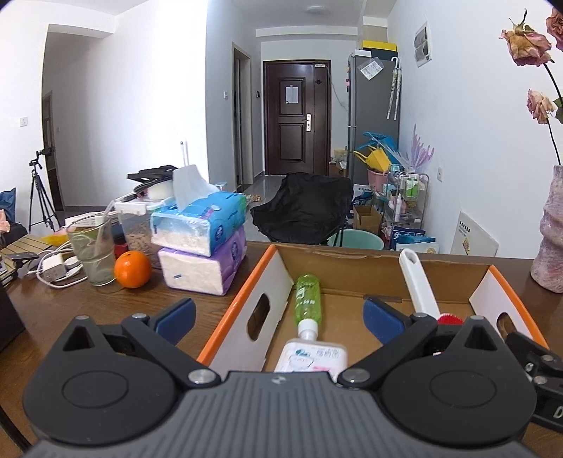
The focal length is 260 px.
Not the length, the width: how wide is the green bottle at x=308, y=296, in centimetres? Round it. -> 3 cm
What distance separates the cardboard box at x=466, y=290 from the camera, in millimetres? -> 313 mm
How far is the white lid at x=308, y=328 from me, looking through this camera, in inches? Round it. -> 11 in
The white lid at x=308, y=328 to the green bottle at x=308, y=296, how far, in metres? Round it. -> 0.05 m
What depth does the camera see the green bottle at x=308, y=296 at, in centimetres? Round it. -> 32 cm
